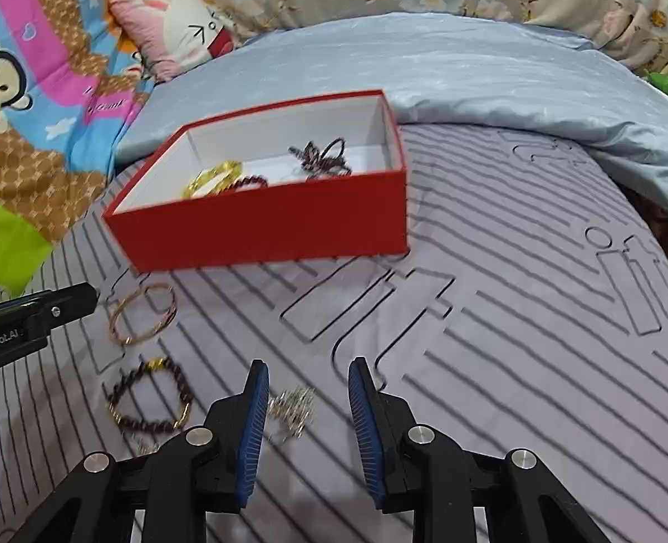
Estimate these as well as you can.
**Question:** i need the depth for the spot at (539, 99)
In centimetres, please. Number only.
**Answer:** 36.1

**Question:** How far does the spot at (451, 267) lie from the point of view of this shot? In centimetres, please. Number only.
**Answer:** 22.2

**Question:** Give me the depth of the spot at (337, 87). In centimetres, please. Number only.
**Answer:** 43.5

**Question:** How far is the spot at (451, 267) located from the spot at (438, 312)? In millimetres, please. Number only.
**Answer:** 38

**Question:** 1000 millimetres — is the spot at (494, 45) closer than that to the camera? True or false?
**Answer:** True.

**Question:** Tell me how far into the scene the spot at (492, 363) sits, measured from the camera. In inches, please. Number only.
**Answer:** 6.7

